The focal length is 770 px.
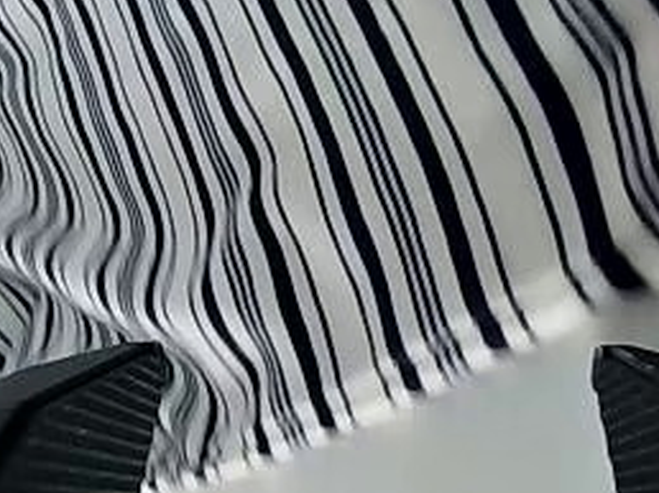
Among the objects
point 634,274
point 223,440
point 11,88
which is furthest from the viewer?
point 11,88

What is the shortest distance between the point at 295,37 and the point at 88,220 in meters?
0.098

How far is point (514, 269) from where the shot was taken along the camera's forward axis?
12.0 cm

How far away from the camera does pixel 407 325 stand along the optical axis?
0.449ft

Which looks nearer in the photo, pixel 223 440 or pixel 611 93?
pixel 611 93

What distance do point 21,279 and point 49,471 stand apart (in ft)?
0.683

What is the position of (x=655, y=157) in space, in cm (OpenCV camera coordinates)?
(4.3, -1.2, 10.0)

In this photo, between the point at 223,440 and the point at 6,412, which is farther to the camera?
the point at 223,440

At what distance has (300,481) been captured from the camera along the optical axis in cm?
16.0

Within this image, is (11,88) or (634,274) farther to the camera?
(11,88)

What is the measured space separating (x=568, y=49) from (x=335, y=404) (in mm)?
80

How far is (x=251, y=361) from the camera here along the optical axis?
0.170m

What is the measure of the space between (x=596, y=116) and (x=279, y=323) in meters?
0.080

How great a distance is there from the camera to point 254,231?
0.167m

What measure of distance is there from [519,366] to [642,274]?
26mm

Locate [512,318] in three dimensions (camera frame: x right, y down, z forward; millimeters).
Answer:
(29, 11, 120)

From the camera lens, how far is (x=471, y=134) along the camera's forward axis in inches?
4.93

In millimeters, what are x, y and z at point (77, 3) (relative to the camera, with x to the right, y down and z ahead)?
(-69, -67, 233)

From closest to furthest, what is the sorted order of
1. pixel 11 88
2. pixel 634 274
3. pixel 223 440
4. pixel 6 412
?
pixel 6 412, pixel 634 274, pixel 223 440, pixel 11 88

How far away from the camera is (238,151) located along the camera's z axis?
173 millimetres

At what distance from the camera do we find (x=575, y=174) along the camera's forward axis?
0.111m

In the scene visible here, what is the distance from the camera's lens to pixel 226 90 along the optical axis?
6.95 inches
